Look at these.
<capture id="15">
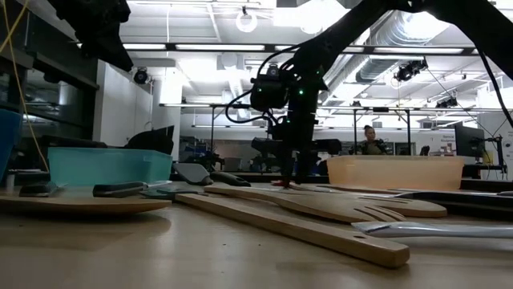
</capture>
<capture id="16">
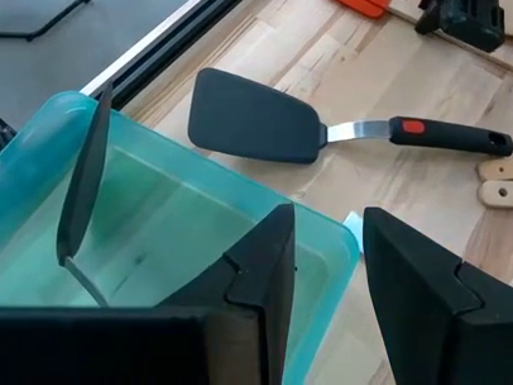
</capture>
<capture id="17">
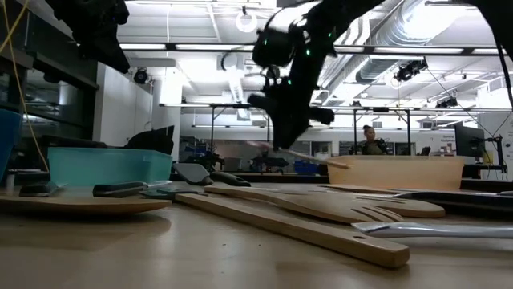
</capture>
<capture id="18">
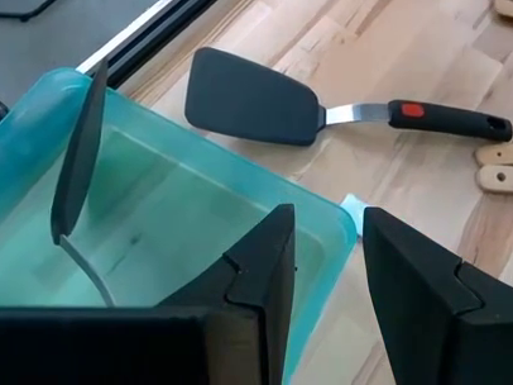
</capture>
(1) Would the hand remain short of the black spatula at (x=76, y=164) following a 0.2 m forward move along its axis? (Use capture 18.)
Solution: No
